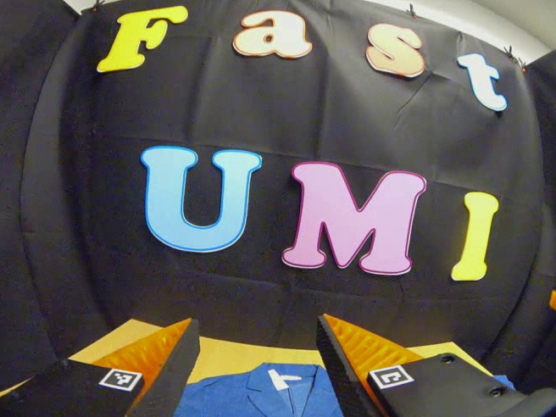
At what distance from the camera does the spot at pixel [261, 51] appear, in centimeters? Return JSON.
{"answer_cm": 66.9}
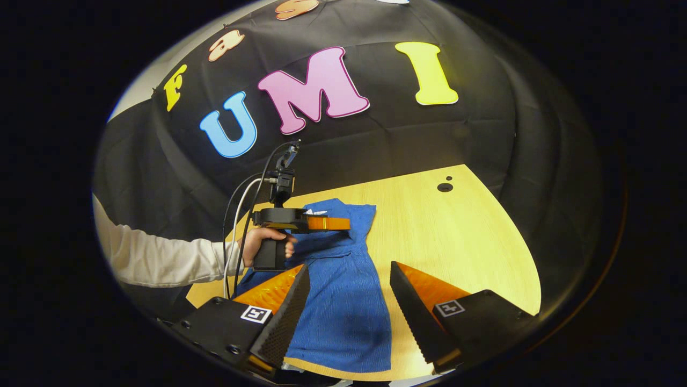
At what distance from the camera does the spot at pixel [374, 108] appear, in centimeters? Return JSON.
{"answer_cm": 49.5}
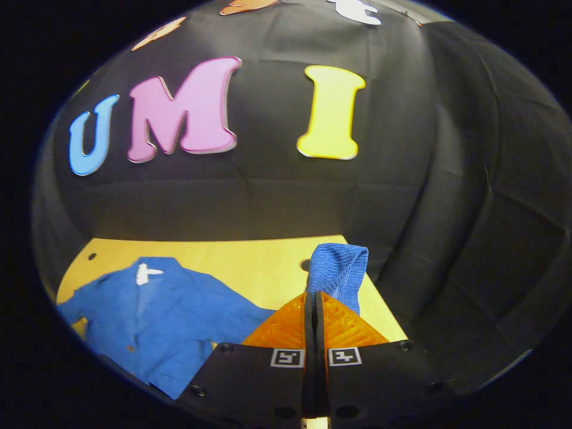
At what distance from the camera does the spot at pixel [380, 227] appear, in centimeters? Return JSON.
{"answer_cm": 57.4}
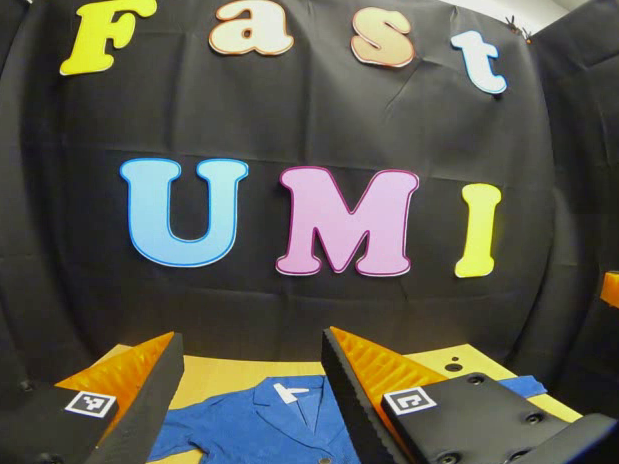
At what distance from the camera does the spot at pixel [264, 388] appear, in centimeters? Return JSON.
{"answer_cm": 69.8}
